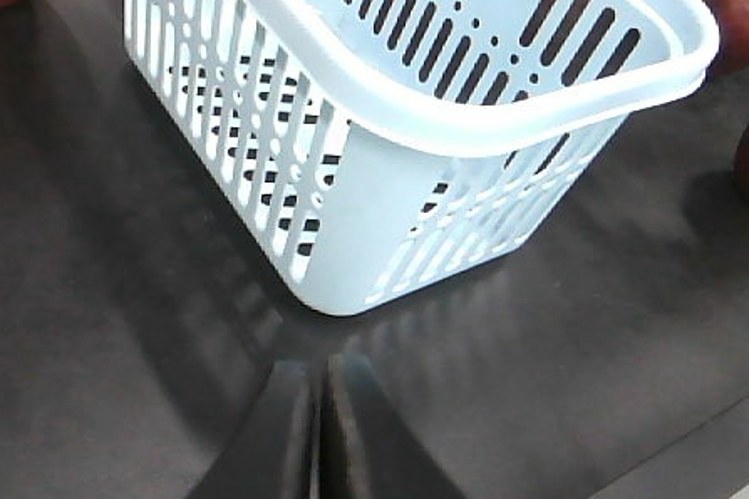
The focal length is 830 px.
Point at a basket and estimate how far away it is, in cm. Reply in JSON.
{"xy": [396, 39], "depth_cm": 52.0}
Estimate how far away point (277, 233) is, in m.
0.378
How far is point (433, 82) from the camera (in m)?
0.490
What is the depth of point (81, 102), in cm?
44.4
